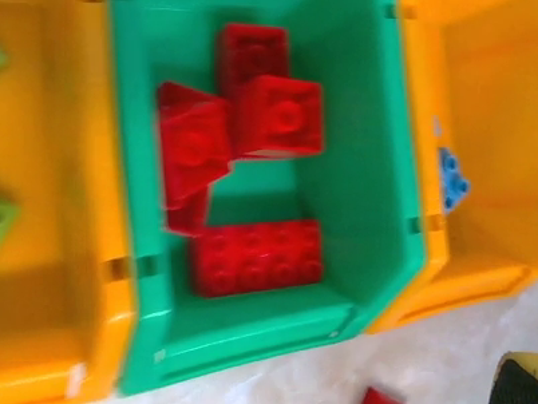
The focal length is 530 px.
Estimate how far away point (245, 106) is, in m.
0.233
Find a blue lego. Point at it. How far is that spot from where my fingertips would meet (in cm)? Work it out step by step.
Where the fingertips would meet: at (231, 375), depth ≈ 9.4 cm
Blue lego: at (457, 186), depth ≈ 29.8 cm
Ahead = object depth − fingertip depth = 29.8 − 9.4 = 20.4 cm
Right of the fingertips ≈ 13.0 cm
Down from the fingertips ≈ -3.3 cm
Straight-line distance = √(ahead² + right² + down²) = √(20.4² + 13.0² + (-3.3)²) = 24.4 cm
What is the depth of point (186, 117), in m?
0.208
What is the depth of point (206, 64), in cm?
26.4
